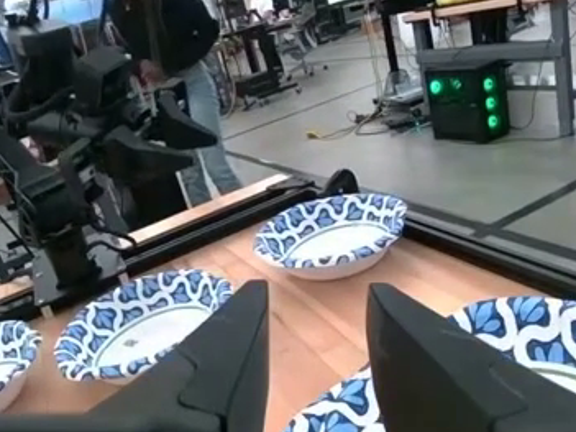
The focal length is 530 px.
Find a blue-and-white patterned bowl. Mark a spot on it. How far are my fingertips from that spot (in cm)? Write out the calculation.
Where the fingertips would meet: pixel (315, 310), depth ~ 10.9 cm
Blue-and-white patterned bowl: pixel (128, 327), depth ~ 60.0 cm
Ahead = object depth - fingertip depth = 60.0 - 10.9 = 49.1 cm
Right of the fingertips ~ -16.3 cm
Down from the fingertips ~ 10.4 cm
Total distance = sqrt(ahead**2 + right**2 + down**2) = sqrt(49.1**2 + (-16.3)**2 + 10.4**2) = 52.8 cm
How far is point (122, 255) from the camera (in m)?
0.785
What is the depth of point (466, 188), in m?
2.740
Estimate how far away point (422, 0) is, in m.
3.589
